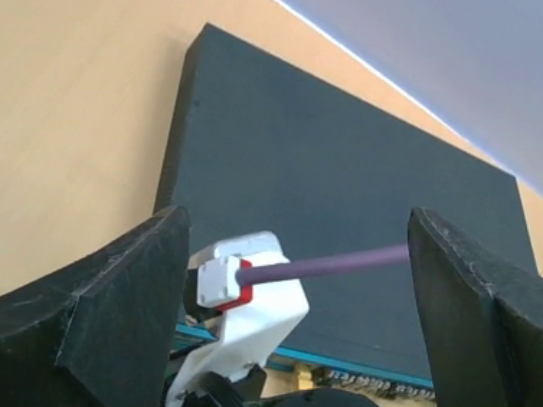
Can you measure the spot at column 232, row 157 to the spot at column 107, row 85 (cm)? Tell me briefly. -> Somewhere around 12.5 cm.
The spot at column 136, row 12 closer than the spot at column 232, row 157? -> No.
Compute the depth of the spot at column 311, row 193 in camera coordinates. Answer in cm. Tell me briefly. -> Maybe 49.0 cm.
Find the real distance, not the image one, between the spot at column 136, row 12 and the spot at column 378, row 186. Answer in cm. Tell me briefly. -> Just about 28.4 cm.
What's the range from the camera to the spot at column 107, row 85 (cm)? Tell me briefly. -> Roughly 48.0 cm.
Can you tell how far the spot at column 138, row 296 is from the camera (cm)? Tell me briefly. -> The camera is 11.6 cm from the spot at column 138, row 296.
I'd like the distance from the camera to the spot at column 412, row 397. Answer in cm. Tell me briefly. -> 48.8 cm.
